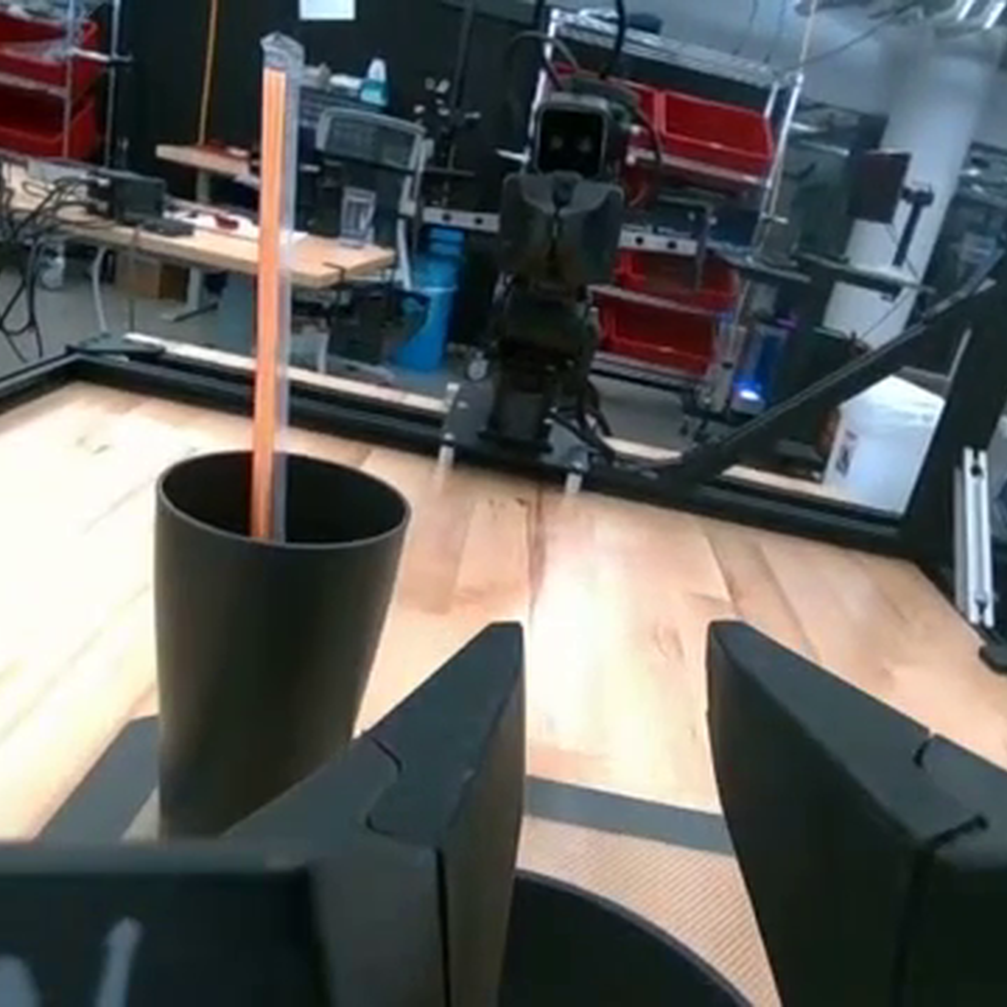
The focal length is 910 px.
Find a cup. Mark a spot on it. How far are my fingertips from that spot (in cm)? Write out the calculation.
Where the fingertips would meet: pixel (622, 670), depth: about 11.0 cm
Cup: pixel (278, 644), depth: about 26.2 cm
Ahead = object depth - fingertip depth = 26.2 - 11.0 = 15.2 cm
Right of the fingertips: about -8.6 cm
Down from the fingertips: about 1.9 cm
Straight-line distance = sqrt(ahead^2 + right^2 + down^2) = sqrt(15.2^2 + (-8.6)^2 + 1.9^2) = 17.6 cm
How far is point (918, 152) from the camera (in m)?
4.332
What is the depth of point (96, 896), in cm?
3.5
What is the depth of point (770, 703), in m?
0.082
